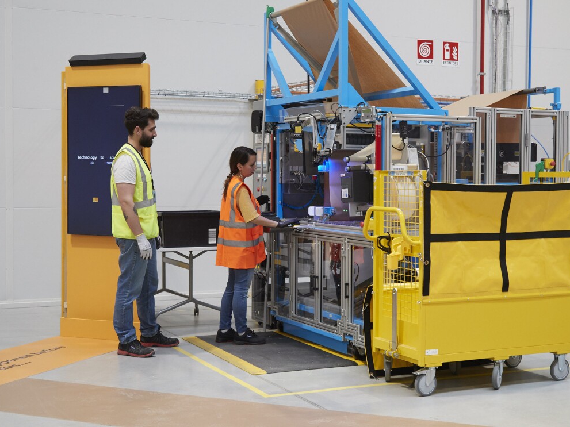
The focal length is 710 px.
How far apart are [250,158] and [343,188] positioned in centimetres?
87

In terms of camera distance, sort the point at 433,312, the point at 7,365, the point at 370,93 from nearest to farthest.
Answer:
the point at 433,312
the point at 7,365
the point at 370,93

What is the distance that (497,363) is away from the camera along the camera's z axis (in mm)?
4614

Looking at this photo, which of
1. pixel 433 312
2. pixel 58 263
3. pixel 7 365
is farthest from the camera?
pixel 58 263

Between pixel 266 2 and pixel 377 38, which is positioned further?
pixel 266 2

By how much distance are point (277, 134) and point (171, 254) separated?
2781mm

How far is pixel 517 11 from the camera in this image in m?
9.99

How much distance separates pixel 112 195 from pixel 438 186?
2.49 meters

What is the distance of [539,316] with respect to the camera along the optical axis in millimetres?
4682

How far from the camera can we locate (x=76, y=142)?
6.15 meters

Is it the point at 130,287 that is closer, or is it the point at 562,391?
the point at 562,391

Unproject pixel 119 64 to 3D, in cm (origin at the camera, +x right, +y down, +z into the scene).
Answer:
(-141, -127, 603)

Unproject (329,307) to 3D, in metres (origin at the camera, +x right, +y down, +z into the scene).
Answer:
(0.35, 0.75, 5.65)

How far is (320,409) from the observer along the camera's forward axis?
417 cm

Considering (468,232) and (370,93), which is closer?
(468,232)

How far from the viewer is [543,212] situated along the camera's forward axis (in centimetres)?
467

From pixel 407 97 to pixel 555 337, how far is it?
2.64m

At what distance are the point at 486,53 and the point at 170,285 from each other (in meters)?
5.41

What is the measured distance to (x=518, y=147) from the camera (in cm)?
583

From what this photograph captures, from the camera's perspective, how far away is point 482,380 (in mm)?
4868

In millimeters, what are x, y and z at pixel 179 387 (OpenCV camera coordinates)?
(-692, 1146, 4648)

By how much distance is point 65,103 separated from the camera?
617cm

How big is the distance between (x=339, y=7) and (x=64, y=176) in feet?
9.16
